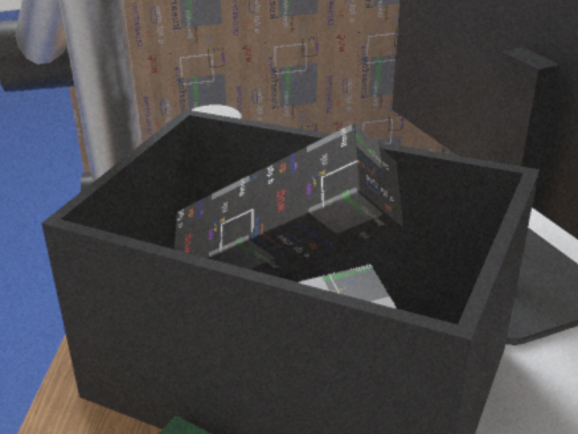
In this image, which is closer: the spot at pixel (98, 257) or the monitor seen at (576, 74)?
spot at pixel (98, 257)
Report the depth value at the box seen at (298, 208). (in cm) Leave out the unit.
65.1
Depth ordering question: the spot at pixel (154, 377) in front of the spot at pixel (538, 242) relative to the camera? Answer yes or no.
yes
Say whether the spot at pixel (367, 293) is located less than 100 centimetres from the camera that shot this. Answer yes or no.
yes
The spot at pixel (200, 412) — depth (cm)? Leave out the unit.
72.6
